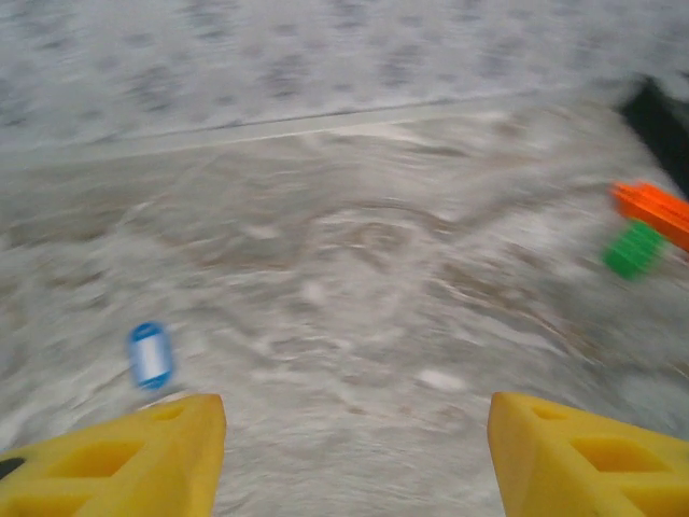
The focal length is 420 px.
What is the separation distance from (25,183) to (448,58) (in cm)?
40.0

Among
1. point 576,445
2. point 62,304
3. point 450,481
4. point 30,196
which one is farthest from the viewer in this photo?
point 30,196

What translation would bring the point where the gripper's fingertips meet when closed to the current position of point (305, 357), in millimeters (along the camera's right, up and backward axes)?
(-32, -33, -202)

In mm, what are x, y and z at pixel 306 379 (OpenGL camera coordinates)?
(-30, -82, -287)

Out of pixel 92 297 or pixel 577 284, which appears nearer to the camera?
pixel 92 297

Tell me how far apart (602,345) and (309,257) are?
0.780 feet

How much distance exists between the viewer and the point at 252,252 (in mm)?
333

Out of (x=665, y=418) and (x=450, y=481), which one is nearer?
(x=450, y=481)

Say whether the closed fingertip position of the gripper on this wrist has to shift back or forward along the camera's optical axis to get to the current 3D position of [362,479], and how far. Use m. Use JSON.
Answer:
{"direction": "forward", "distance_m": 0.167}

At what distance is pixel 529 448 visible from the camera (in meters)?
0.073

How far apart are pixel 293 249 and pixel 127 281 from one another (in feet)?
0.408

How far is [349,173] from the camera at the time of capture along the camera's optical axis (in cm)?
38.5

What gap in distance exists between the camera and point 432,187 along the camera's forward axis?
38.8cm

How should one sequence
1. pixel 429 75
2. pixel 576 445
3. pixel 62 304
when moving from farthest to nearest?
pixel 429 75
pixel 62 304
pixel 576 445

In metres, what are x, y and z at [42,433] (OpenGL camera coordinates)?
(-0.186, -0.106, -0.253)

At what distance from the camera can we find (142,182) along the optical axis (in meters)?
0.356

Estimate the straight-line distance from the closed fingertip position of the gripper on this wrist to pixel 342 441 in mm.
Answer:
195

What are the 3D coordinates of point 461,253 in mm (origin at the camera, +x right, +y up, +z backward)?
(93, 5, -354)

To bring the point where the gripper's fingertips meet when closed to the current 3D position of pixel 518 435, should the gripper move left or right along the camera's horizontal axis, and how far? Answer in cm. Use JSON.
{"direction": "right", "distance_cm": 3.0}

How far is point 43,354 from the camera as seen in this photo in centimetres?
27.6

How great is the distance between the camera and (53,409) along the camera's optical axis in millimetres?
261

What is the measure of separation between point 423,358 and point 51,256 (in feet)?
0.937

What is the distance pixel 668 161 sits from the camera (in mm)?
431

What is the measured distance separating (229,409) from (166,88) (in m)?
0.275

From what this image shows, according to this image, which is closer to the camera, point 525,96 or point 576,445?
point 576,445

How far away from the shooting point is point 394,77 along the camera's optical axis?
0.424 m

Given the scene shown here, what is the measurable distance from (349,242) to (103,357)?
0.194 m
